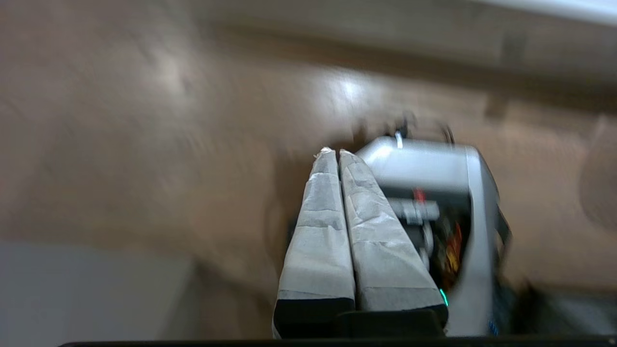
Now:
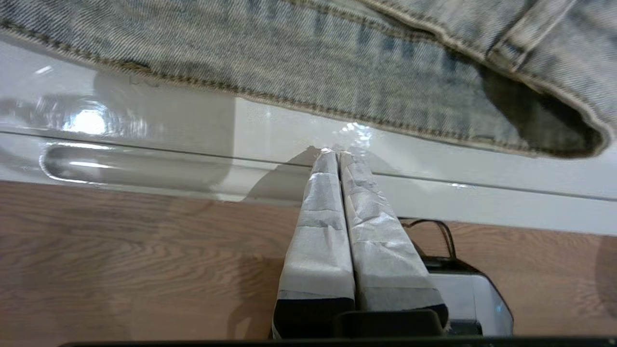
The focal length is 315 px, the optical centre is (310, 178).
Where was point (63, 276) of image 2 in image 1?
[135, 166]
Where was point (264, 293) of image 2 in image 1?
[295, 186]
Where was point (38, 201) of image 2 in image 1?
[114, 102]
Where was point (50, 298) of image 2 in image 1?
[126, 183]
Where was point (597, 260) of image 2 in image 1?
[581, 168]
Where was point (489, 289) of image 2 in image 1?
[480, 164]
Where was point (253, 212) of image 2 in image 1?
[287, 115]
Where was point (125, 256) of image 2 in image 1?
[183, 150]
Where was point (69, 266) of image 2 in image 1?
[140, 158]
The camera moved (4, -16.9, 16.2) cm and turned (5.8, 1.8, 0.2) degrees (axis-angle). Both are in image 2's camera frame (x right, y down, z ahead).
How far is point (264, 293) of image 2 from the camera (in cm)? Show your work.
Match in image 1: (295, 186)
Lens distortion: small
Without the rotation = (295, 186) rotated by (-5.8, -1.8, -0.2) degrees = (285, 218)
Parallax in y = 218 - 293 = -75 px
Pixels from centre = 218 - 178 = 40 px
Depth = (focal length × move down - pixels from centre × move ahead) / parallax = (315 × (-16.9) - 40 × 16.2) / (-75) = (-5323.5 - 648) / (-75) = -5971.5 / (-75) = 79.6 cm
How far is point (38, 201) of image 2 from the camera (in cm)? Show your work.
Match in image 1: (114, 102)
Lens distortion: small
Without the rotation = (114, 102) rotated by (-5.8, -1.8, -0.2) degrees = (104, 135)
Parallax in x = 104 - 38 = 66 px
Pixels from centre = 104 - 310 = -206 px
Depth = (focal length × move right - pixels from centre × move ahead) / parallax = (315 × 4 - (-206) × 16.2) / 66 = (1260 - (-3337.2)) / 66 = 4597.2 / 66 = 69.7 cm
